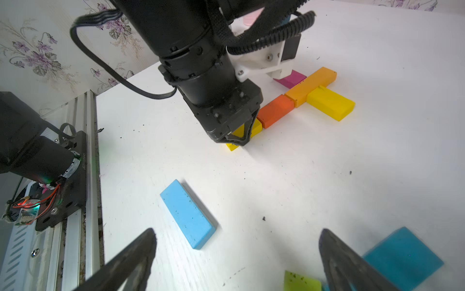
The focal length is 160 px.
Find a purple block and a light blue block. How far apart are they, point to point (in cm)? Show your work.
Purple block: at (291, 83), depth ≈ 29.1 cm
Light blue block: at (197, 229), depth ≈ 18.4 cm
Difference in the image plane ≈ 23.9 cm
Depth difference = 29.1 − 18.4 = 10.7 cm
Total distance = √(difference in the image plane² + depth difference²) = √(23.9² + 10.7²) = 26.2 cm
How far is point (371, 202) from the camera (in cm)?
17.2
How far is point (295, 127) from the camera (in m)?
0.249
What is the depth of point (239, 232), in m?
0.185
